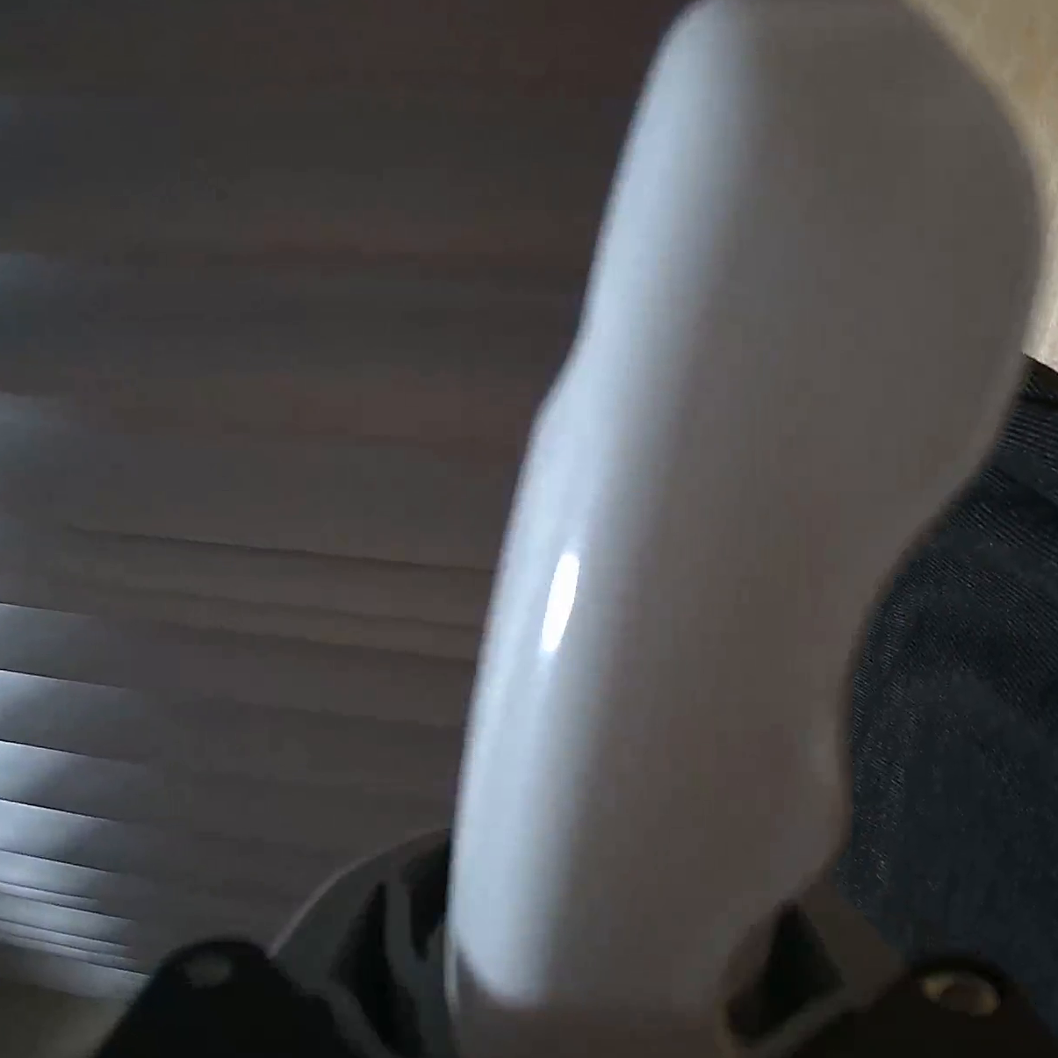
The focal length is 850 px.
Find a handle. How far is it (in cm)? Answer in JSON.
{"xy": [784, 385], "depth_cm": 6.4}
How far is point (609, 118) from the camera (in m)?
0.97
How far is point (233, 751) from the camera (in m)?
1.63
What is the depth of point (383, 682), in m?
1.48
